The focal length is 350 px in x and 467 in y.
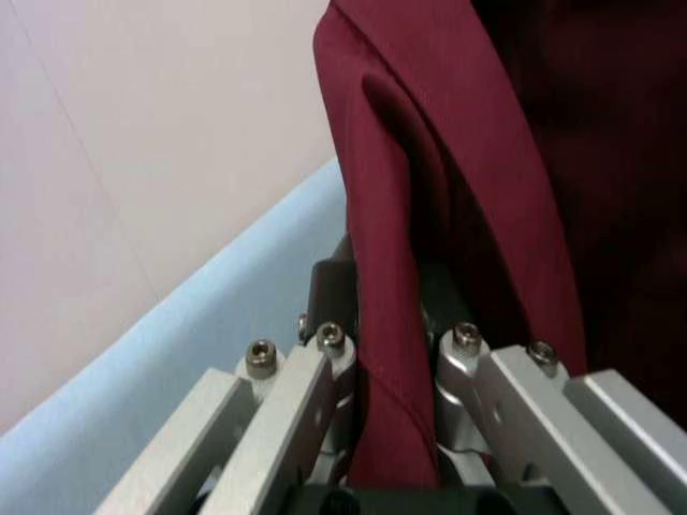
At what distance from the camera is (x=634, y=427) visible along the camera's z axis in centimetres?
6.8

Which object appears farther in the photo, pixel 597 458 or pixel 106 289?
pixel 106 289

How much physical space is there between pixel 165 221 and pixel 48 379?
0.873ft

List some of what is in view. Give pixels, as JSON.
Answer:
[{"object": "red cloth", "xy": [515, 161]}]

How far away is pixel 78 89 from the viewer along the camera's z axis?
0.58 m

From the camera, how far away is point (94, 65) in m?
0.60

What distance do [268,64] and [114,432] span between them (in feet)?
2.19

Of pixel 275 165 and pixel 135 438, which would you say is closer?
pixel 135 438

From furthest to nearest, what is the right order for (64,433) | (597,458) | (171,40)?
(171,40) → (64,433) → (597,458)

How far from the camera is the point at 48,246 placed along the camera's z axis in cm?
55.4

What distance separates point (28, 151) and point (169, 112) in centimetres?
22.7

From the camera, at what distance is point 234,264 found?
640 mm

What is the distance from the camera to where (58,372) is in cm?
55.8

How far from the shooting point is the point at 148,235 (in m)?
0.66

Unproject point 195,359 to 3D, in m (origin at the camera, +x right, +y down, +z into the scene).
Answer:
(-0.234, 0.123, 0.567)

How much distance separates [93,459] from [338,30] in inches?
22.10

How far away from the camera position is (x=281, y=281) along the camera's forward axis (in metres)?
0.67

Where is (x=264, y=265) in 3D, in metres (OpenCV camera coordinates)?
(-0.141, 0.009, 0.655)
